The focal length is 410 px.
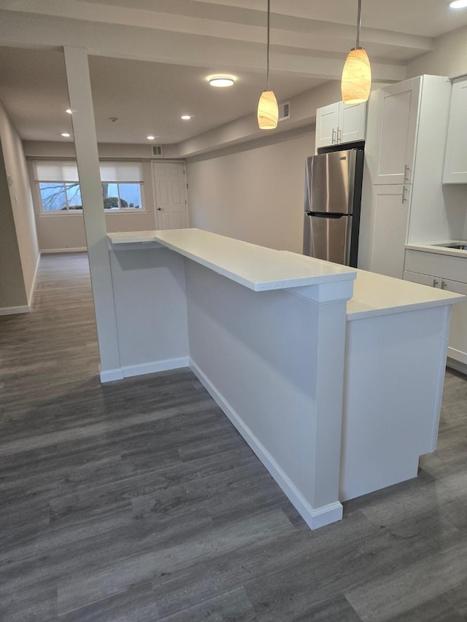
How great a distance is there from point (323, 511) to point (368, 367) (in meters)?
0.62

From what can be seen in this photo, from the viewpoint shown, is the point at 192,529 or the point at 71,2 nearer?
the point at 192,529

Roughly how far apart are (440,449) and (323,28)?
2.94 m

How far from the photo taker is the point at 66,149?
348 inches

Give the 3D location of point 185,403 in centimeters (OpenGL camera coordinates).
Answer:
(-32, -62, -272)

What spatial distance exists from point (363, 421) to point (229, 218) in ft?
21.2

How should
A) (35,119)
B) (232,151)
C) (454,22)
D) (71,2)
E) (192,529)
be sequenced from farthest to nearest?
(232,151) → (35,119) → (454,22) → (71,2) → (192,529)

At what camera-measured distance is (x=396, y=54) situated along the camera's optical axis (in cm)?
343

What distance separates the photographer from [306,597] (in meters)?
1.38

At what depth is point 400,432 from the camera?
1846 millimetres

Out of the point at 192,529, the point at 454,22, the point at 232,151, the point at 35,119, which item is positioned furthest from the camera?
the point at 232,151

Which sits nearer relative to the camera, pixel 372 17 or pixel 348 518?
pixel 348 518

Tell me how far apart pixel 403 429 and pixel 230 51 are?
9.37 ft

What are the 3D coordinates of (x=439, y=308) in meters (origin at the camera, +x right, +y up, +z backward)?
(0.89, 0.01, -1.76)

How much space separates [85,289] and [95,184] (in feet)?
11.5

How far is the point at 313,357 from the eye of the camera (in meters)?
1.52

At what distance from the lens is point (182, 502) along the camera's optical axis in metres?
1.83

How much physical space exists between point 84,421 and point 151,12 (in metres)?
2.64

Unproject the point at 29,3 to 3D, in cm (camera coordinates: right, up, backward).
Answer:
(-116, 175, -233)

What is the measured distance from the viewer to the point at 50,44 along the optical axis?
2.49m

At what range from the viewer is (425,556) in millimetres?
1528

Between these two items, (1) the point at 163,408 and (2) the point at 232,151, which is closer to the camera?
(1) the point at 163,408

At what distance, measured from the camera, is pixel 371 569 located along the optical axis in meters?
1.48
